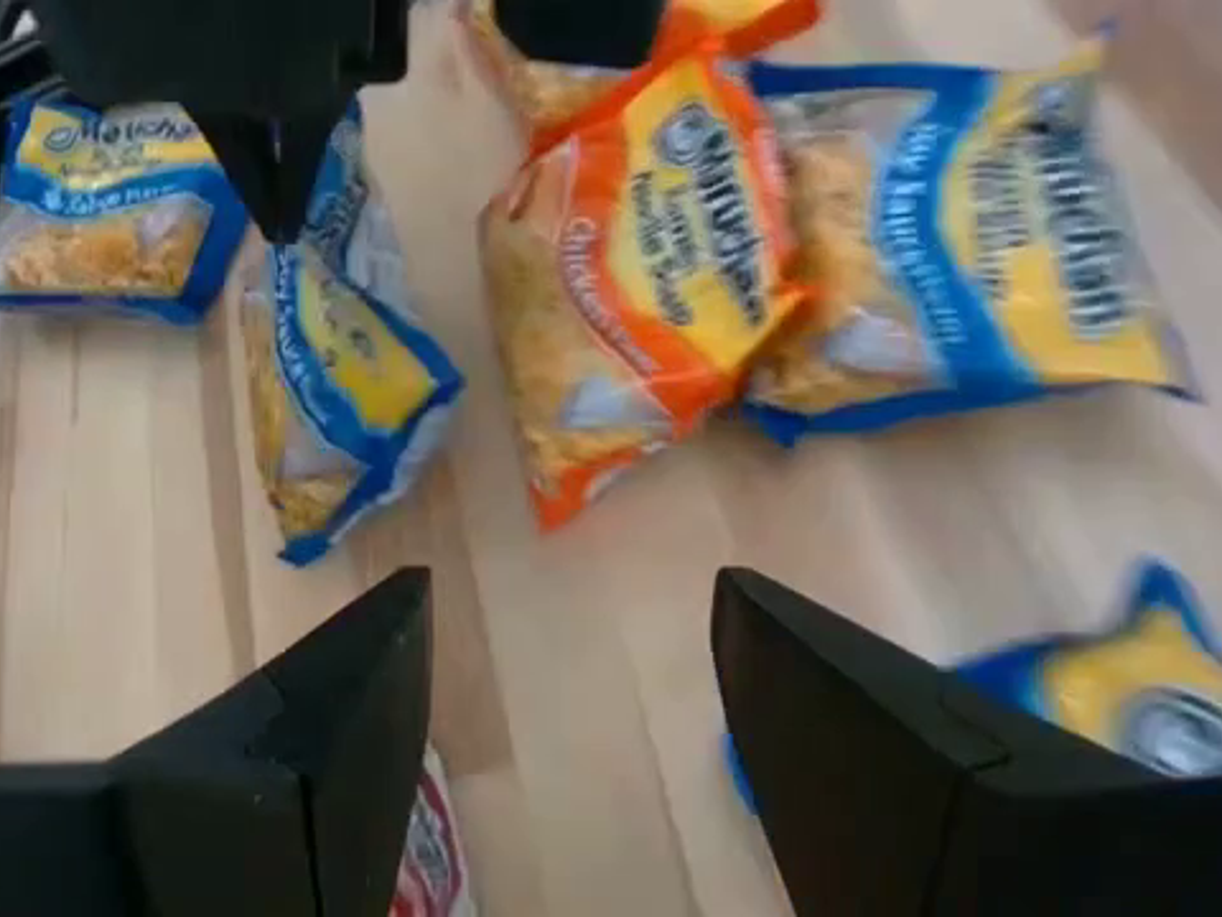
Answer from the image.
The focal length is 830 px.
The orange Maruchan noodle packet at <637, 240> is roughly 4.3 inches across.
Between the orange Maruchan noodle packet at <637, 240> and the blue packet at <118, 227>, the distance is 9.5 inches.
